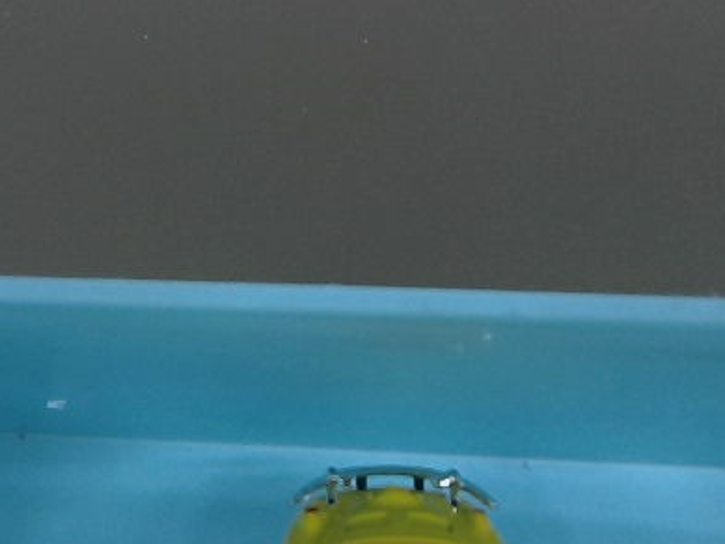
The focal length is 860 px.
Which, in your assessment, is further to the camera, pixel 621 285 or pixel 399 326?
pixel 621 285

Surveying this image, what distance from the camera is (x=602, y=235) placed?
24.4 cm

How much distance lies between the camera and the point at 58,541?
221 millimetres

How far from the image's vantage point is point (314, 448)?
226mm

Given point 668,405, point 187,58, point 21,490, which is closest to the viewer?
point 668,405

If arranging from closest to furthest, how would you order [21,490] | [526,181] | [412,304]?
1. [412,304]
2. [21,490]
3. [526,181]

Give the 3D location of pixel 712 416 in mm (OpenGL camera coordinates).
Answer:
(73, -30, -183)

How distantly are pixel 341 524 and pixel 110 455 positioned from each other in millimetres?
101

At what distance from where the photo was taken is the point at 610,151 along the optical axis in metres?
0.25

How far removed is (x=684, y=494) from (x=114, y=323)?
0.484ft

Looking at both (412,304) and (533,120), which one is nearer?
(412,304)

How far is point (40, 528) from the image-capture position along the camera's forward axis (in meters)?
0.22

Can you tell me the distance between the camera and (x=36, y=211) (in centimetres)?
25.7

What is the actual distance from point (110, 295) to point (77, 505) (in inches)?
4.14

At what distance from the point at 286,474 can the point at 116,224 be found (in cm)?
9.0

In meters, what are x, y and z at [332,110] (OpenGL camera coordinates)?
(-0.009, 0.050, -0.263)

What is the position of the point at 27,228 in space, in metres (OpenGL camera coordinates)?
(-0.101, 0.013, -0.255)

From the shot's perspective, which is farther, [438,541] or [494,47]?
[494,47]

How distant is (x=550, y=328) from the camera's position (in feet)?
0.47

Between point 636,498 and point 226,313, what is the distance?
12.7cm

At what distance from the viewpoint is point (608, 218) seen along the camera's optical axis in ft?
0.81

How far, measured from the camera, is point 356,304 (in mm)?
140
